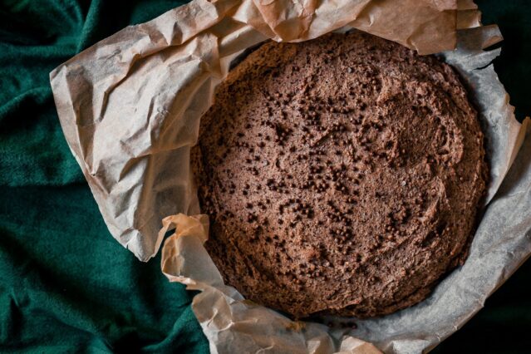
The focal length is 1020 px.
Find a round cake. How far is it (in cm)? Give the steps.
Pixel: (339, 174)
Edge pixels: (209, 234), (476, 115)
Span in the image = √((476 - 209)² + (234 - 115)²) = 292 px
Physical span ≈ 21.9 cm
Depth = focal length × physical span / span in the image = 1020 × 21.9 / 292 = 76.5 cm
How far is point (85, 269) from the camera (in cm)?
90.0
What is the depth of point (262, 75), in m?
0.769
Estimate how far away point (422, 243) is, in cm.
77.1
